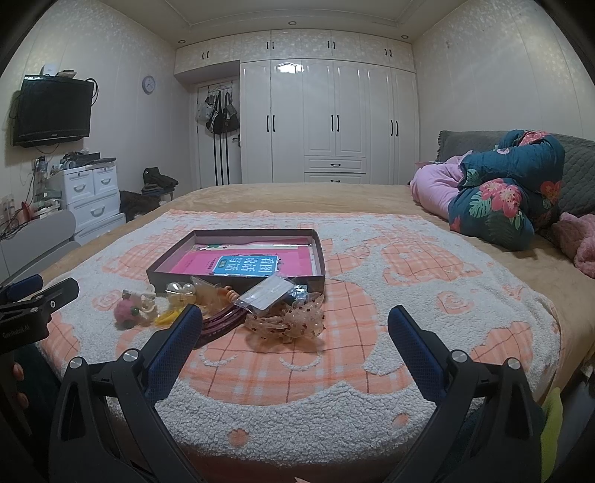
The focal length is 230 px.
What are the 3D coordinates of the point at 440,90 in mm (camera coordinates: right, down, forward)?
(1688, -1790, 1792)

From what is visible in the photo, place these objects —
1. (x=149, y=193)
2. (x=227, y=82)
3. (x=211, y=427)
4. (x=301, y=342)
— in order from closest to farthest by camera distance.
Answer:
(x=211, y=427) < (x=301, y=342) < (x=149, y=193) < (x=227, y=82)

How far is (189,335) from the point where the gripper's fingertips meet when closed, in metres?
0.063

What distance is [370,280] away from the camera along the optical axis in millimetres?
379

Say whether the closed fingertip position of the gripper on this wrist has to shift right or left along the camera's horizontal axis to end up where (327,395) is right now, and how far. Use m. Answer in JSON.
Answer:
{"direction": "right", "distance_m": 0.029}

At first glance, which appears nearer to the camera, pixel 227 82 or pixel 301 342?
pixel 301 342

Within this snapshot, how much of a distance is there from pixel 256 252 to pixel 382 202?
0.839 m

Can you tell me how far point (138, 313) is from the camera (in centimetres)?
25.5

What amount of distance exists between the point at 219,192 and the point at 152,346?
58.78 inches

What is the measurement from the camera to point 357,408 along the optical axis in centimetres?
16.0

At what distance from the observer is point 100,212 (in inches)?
46.20

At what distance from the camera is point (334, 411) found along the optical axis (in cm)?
16.1

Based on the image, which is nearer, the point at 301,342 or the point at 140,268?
the point at 301,342

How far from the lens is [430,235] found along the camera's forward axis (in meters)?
0.585

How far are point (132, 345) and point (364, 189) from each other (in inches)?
61.71

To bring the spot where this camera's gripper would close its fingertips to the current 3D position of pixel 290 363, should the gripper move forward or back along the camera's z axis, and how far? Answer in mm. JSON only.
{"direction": "forward", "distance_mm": 84}

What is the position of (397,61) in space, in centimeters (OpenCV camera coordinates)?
(140.6, -252.1, 212.9)

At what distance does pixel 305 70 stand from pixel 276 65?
1.252 ft

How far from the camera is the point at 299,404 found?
0.170 m

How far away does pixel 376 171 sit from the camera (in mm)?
2733

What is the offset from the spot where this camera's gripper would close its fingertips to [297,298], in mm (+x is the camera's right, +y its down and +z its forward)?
(2, 36, 172)

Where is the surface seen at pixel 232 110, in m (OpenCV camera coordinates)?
(-0.934, -1.999, 2.892)

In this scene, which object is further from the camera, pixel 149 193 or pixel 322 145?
pixel 322 145

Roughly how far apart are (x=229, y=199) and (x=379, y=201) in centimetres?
79.1

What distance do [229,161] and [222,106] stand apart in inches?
35.17

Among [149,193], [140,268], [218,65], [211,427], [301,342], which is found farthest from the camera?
[218,65]

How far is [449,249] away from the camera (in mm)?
491
